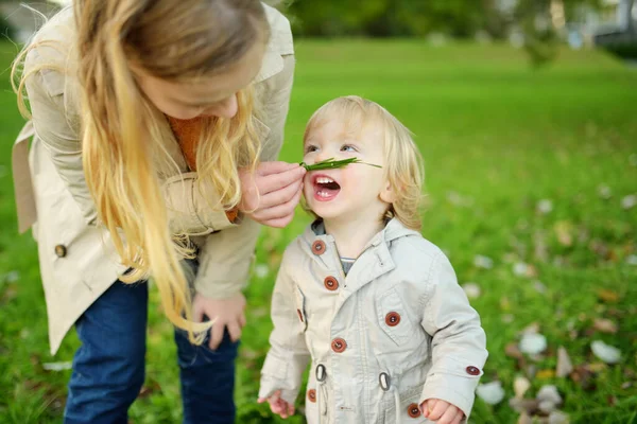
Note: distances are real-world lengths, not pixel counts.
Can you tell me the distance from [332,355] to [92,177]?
71 centimetres

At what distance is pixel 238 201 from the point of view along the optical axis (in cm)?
157

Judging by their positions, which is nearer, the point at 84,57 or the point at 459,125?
the point at 84,57

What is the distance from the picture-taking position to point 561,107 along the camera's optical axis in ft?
32.3

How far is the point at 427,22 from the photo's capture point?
31516mm

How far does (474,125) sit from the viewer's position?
28.4 feet

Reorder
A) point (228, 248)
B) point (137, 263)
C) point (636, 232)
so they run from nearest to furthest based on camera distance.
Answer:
point (137, 263)
point (228, 248)
point (636, 232)

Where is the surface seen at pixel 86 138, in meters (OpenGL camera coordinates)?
(-0.50, 0.16, -1.38)

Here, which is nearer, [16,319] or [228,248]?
[228,248]

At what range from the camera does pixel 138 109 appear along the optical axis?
1293 mm

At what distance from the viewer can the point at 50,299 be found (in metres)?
1.88

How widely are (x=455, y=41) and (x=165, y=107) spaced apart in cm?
2878

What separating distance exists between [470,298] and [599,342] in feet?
2.05

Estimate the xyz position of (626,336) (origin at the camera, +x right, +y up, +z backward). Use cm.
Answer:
(118, -48, -245)

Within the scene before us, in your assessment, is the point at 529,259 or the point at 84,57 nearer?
the point at 84,57

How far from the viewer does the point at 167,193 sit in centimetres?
162

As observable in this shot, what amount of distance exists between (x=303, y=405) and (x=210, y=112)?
49.0 inches

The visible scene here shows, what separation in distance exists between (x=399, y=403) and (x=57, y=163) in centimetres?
106

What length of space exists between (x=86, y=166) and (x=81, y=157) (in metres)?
0.25

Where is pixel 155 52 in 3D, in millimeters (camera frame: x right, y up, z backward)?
(-305, 299, -1203)

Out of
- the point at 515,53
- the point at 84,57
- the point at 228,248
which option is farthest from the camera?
the point at 515,53

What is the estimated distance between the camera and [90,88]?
131 centimetres

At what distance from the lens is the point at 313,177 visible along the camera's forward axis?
5.21 feet
